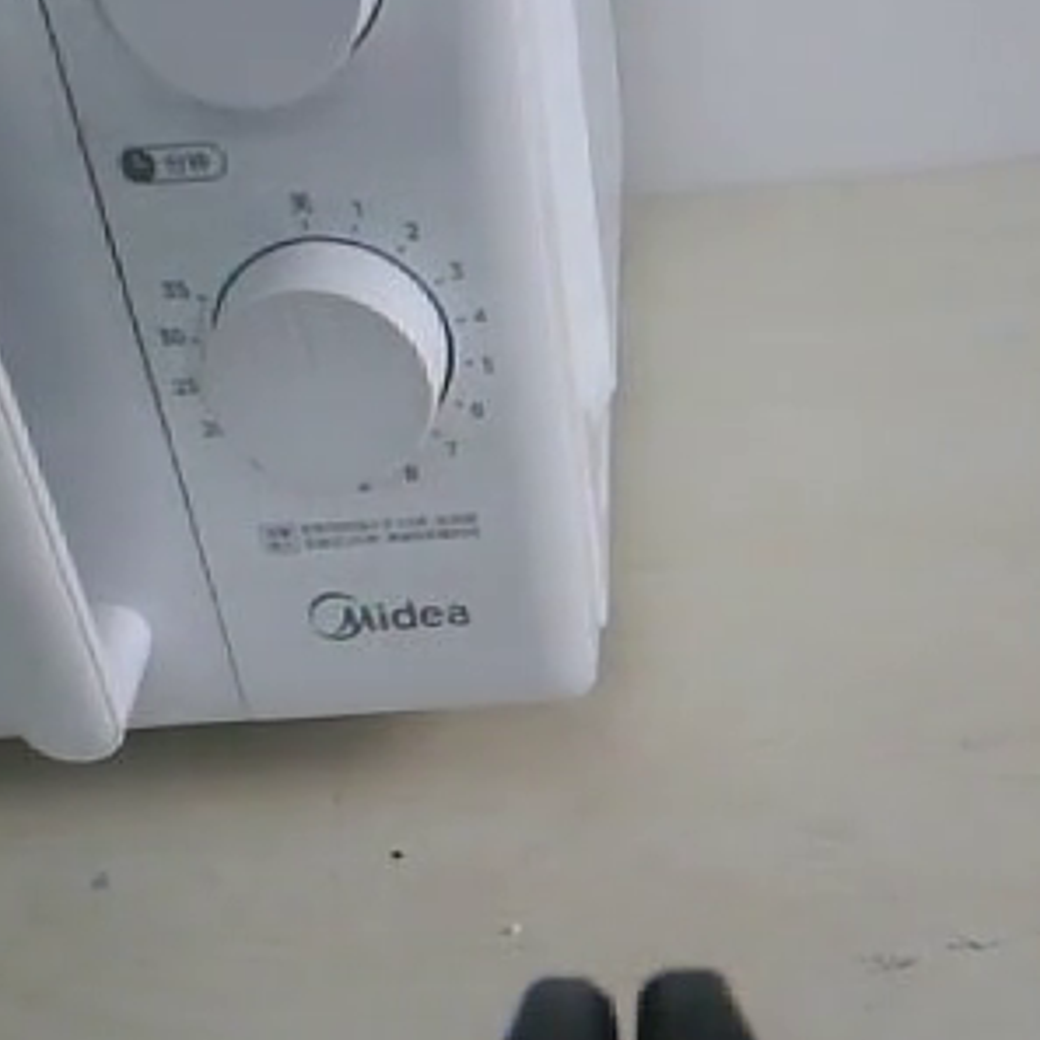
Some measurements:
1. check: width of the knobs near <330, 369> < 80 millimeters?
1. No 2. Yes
2
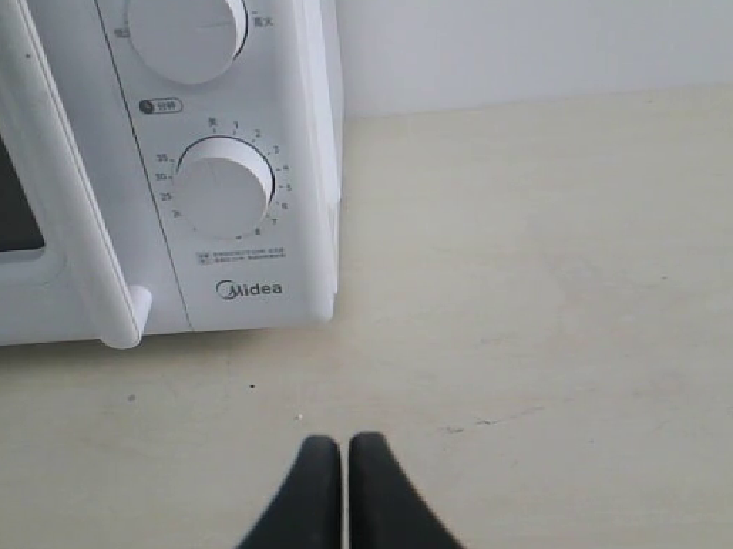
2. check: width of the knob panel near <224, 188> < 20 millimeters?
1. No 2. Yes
1
